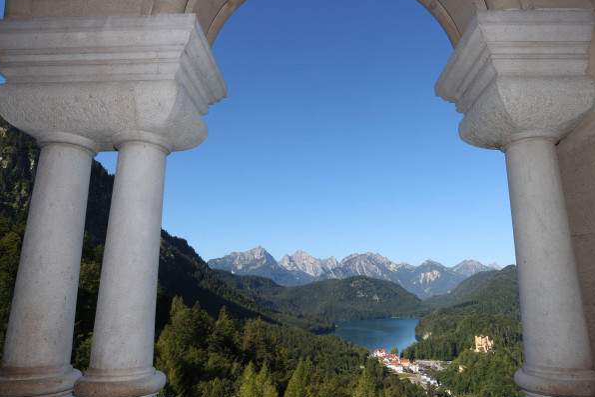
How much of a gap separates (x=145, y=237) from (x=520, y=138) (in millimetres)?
3998

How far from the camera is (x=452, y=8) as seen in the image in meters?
4.68

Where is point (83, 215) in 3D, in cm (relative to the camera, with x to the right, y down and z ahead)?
(-231, 19, 424)

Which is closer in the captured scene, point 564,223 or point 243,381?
point 564,223

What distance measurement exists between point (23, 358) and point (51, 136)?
223cm

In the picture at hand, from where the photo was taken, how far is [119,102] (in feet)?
13.0

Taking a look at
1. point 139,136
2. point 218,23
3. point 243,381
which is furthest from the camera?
point 243,381

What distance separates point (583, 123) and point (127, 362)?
16.8 feet

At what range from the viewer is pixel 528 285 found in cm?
349

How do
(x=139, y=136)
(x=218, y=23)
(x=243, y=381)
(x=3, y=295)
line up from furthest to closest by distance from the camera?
(x=243, y=381), (x=3, y=295), (x=218, y=23), (x=139, y=136)

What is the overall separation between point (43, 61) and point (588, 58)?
18.7 ft

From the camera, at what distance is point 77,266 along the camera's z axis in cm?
419

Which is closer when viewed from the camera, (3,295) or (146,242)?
(146,242)

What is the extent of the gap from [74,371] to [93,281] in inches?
2744

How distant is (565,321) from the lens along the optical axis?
3.27 meters

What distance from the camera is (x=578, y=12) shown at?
377 centimetres

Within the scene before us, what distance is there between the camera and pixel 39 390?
11.9ft

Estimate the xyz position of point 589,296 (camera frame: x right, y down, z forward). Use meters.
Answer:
(2.96, 0.99, 3.62)

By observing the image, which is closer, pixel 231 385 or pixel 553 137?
pixel 553 137

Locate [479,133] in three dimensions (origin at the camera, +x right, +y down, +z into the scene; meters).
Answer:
(2.06, -0.73, 4.13)

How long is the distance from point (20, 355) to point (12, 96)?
102 inches

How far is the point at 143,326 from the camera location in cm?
365

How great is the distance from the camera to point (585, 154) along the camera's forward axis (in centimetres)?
376
